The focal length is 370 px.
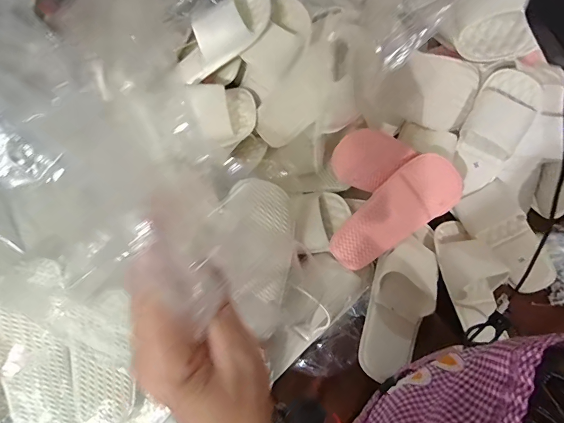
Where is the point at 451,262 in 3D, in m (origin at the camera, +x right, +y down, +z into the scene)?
(0.280, 0.085, 0.594)

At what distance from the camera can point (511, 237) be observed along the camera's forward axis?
24.85 inches

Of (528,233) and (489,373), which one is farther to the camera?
(528,233)

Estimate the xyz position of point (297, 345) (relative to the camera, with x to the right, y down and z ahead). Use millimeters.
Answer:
(25, 208, 573)

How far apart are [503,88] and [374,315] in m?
0.42

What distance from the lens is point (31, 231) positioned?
0.57 metres

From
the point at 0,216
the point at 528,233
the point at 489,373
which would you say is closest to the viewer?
the point at 489,373

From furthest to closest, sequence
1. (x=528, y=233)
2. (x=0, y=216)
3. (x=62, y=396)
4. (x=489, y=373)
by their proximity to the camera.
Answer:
(x=528, y=233) > (x=0, y=216) > (x=62, y=396) > (x=489, y=373)

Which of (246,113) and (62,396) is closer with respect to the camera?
(62,396)

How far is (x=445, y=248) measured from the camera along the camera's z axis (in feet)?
1.97

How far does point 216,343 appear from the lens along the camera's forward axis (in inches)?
7.45

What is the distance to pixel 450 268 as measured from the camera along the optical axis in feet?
1.95

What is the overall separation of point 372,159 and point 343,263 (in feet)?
0.57

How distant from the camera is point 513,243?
2.061 feet

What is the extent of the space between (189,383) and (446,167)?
52.0 cm

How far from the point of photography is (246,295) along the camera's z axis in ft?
1.74

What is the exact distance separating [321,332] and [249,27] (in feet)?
1.63

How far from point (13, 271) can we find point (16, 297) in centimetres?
3.7

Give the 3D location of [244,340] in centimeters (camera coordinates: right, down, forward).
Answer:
(-1.9, 6.8, 19.5)

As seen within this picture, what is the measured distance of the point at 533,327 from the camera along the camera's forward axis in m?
0.58

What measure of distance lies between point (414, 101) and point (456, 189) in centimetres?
15.6

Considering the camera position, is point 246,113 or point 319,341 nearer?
point 319,341

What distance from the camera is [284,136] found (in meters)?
0.62
